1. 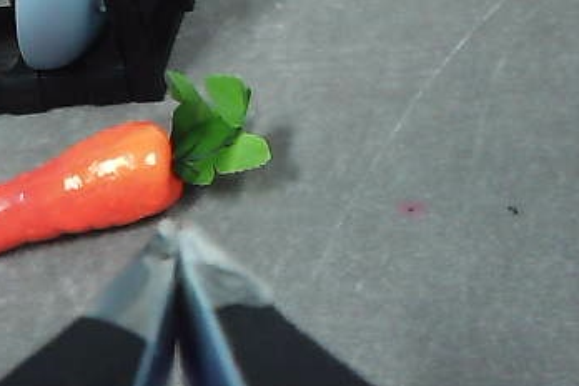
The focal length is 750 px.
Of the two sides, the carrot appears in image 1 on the left.
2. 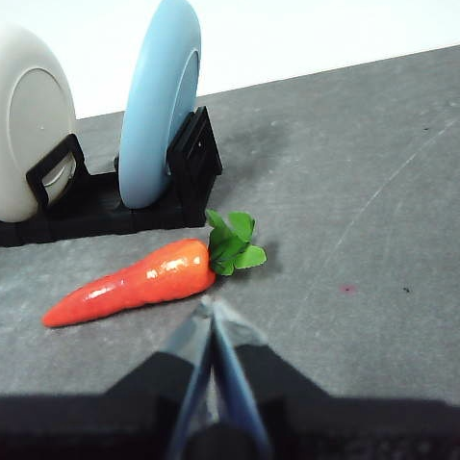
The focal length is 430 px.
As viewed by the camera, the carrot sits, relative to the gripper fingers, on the left.
